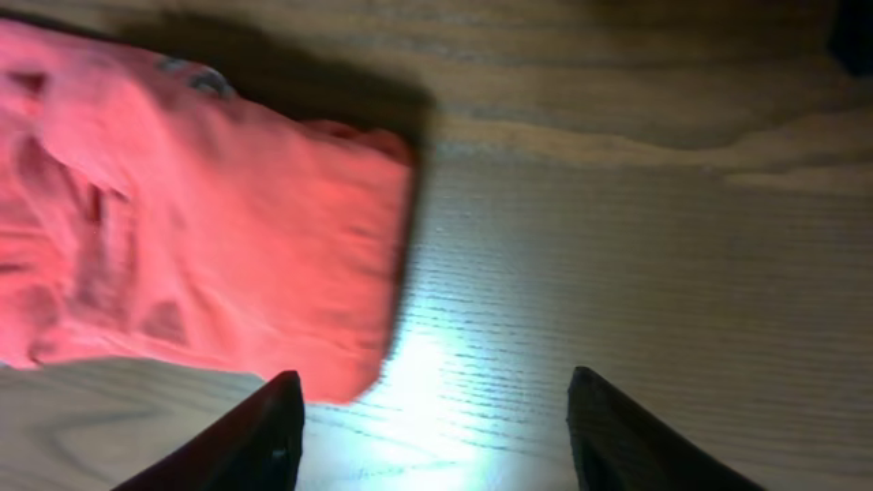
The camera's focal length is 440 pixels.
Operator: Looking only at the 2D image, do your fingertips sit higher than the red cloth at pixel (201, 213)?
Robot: No.
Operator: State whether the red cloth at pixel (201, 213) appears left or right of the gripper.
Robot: Hmm, left.
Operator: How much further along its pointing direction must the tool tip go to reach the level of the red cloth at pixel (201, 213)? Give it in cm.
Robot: Roughly 11.8 cm.
